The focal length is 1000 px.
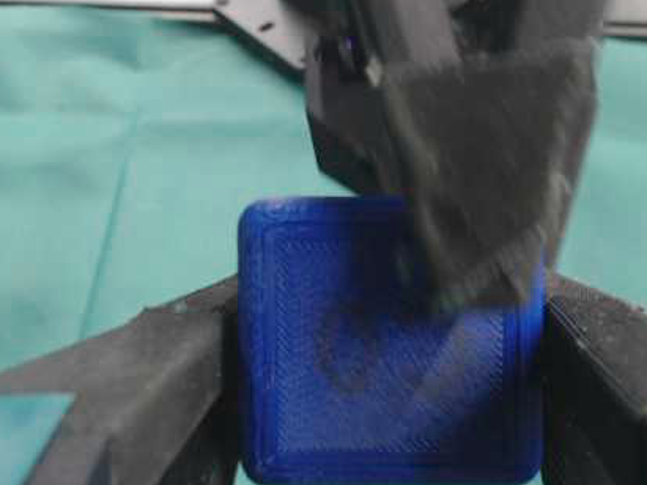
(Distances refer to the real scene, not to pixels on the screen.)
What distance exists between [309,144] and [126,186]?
110 mm

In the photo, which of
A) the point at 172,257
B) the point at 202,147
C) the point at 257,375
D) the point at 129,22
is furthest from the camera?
the point at 129,22

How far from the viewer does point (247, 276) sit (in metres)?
0.139

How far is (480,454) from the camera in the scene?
0.456 feet

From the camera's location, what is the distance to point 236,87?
630 millimetres

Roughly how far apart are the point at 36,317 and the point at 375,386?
1.367 feet

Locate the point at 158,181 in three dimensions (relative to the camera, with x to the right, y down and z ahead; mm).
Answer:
(-95, -35, 585)

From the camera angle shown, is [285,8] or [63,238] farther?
[285,8]

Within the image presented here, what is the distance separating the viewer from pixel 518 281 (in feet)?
0.409

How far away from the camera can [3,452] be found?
0.302 feet

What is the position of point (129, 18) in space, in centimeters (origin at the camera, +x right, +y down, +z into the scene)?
(-12.6, -14.6, 66.2)

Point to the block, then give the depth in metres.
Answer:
(358, 373), 0.140 metres

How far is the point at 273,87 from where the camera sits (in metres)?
0.629

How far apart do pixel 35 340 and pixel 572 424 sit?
42.0 centimetres

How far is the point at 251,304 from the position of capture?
13.8 cm

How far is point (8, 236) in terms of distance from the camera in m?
0.559

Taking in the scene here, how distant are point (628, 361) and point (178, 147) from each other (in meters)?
0.506

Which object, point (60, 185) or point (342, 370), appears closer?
point (342, 370)
